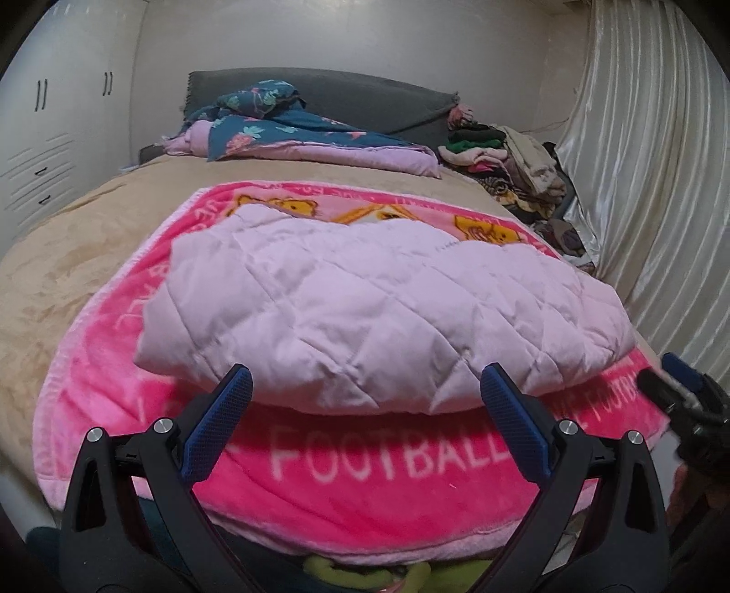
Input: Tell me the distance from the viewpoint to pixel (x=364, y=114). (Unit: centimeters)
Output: 177.5 cm.
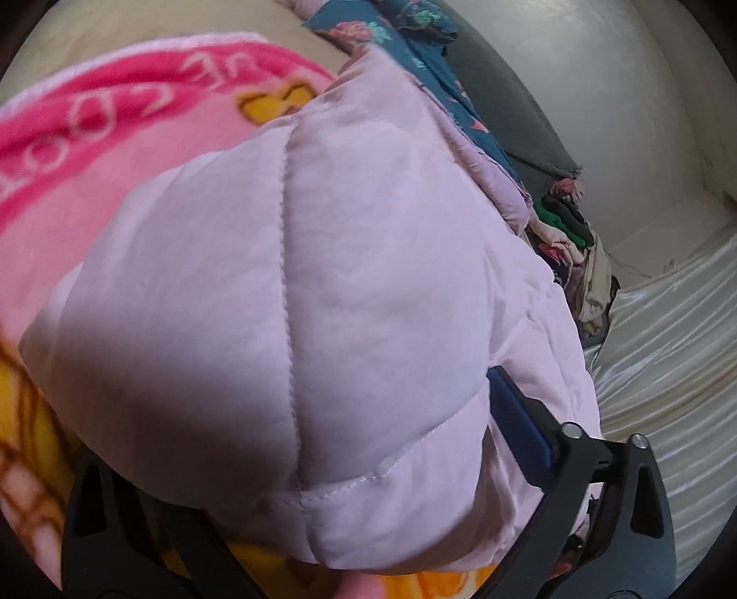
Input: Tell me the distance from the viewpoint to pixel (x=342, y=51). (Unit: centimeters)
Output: 68.0 cm.
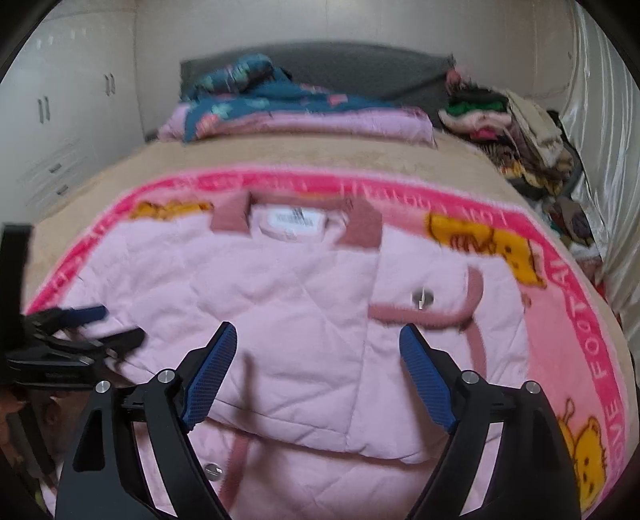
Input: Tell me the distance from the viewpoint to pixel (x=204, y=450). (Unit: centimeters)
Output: 11.7 cm.
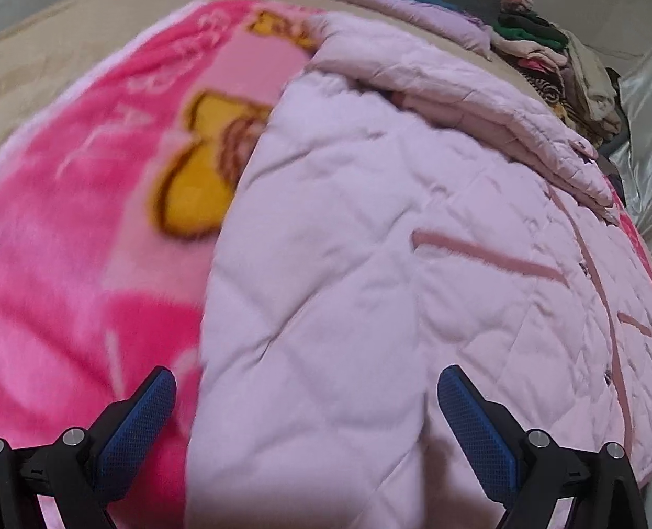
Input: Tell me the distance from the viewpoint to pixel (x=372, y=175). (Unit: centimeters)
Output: 17.3 cm.
